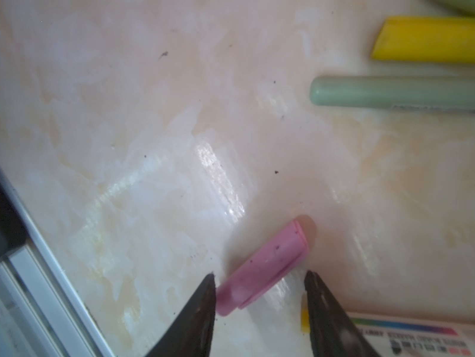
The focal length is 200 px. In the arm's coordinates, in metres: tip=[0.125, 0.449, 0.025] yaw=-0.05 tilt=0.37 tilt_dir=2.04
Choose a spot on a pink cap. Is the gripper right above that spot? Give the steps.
Pink cap: pixel (278, 257)
Spot straight below the gripper: (258, 283)
Offset right in the image ≈ 0.010 m
Offset up in the image ≈ 0.015 m
Image right, in the arm's axes = (cos(yaw), sin(yaw)) = (cos(-0.05), sin(-0.05)) = (0.999, -0.050)
Image up, in the arm's axes = (-sin(yaw), cos(yaw)) = (0.050, 0.999)
Move = offset right · image right + offset up · image up = 0.010 · (0.999, -0.050) + 0.015 · (0.050, 0.999) = (0.011, 0.014) m
Target = tip + move = (0.125, 0.449) + (0.011, 0.014) = (0.136, 0.463) m
Distance to move = √(0.011² + 0.014²) = 0.018 m
Lined up (within 0.02 m)? 0.018 < 0.02, so yes
